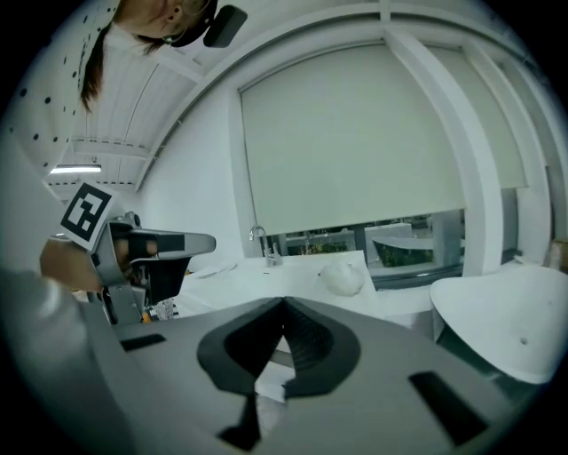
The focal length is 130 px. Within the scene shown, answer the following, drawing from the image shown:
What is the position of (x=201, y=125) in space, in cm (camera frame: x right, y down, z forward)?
(-87.3, -106.9, 105.0)

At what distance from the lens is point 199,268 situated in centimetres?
123.3

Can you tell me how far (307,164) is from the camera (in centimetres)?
85.2

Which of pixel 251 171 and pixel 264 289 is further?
pixel 251 171

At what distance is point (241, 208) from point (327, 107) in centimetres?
96.8

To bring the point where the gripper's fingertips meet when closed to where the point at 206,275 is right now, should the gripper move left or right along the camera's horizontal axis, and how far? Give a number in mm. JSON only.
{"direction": "left", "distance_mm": 493}

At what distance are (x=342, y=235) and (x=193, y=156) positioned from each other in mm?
1784

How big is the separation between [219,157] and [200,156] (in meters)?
0.33

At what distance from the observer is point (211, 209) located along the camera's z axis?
3.408 feet

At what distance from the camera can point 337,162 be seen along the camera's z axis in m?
0.77

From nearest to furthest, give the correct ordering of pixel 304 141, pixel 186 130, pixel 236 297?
1. pixel 236 297
2. pixel 304 141
3. pixel 186 130

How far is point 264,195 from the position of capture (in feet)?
3.33

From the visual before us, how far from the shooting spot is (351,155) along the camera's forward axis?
729mm

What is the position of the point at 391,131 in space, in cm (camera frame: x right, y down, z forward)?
(66.2, -61.2, 59.6)

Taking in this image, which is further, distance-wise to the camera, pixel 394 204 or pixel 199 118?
pixel 199 118

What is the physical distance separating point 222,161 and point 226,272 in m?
0.84

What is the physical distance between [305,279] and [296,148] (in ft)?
2.78

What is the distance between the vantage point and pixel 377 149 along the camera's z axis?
2.153 ft

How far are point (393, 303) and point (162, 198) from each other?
111.36 inches

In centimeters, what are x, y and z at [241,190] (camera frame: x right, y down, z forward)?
(-34.5, -29.7, 99.3)

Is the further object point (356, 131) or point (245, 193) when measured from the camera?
point (245, 193)

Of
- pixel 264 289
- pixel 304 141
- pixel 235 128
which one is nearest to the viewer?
pixel 264 289

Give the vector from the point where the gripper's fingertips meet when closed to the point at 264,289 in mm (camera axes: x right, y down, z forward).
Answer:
(-87, 215, 453)

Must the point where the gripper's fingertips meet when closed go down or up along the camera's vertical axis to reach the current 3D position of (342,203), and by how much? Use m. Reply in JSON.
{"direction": "up", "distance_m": 0.208}

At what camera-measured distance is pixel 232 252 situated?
0.98m

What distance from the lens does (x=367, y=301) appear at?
0.977 ft

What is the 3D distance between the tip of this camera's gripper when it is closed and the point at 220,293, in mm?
564
